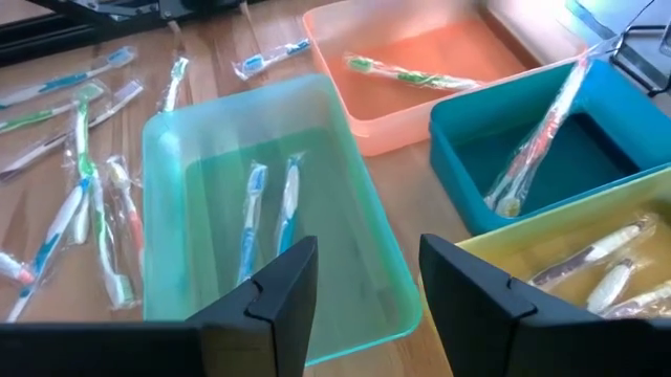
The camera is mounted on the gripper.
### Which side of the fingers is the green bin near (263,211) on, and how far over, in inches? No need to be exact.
left 4 in

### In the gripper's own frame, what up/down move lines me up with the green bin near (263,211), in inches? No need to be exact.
down 3 in

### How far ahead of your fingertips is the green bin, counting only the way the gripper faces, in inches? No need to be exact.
8 in

